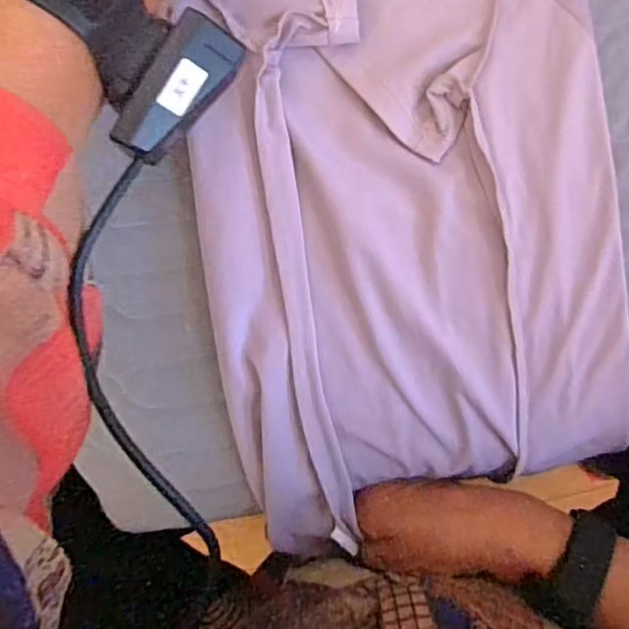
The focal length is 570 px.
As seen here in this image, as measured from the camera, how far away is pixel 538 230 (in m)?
0.310

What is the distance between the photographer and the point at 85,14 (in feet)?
0.742

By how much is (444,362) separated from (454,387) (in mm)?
16

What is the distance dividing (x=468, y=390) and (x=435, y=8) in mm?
225

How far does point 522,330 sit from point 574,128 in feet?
0.407

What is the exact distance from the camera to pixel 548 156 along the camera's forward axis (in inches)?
11.98

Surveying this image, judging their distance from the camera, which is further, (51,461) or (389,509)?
(389,509)

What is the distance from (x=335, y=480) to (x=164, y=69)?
0.780 ft

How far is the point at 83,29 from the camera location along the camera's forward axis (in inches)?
8.99

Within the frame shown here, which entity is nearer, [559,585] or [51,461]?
[51,461]

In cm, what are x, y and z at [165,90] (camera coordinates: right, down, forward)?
(-6.3, -9.8, 25.3)

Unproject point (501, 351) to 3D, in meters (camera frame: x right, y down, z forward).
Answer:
(0.110, 0.021, 0.323)

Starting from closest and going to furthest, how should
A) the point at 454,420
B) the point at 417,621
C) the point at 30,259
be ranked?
the point at 30,259 < the point at 417,621 < the point at 454,420

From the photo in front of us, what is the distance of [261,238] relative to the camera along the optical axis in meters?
0.323

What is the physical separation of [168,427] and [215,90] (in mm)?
189

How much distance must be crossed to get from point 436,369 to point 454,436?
4.4 centimetres

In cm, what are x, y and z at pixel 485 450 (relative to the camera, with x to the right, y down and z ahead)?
(10.6, 8.1, 34.7)

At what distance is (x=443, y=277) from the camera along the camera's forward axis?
1.054 ft

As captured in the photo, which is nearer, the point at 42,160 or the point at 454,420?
the point at 42,160

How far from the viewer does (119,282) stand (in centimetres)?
34.6

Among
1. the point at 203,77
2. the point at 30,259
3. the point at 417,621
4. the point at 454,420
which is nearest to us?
the point at 30,259

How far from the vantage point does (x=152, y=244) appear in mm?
344

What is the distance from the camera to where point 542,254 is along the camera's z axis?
0.312m
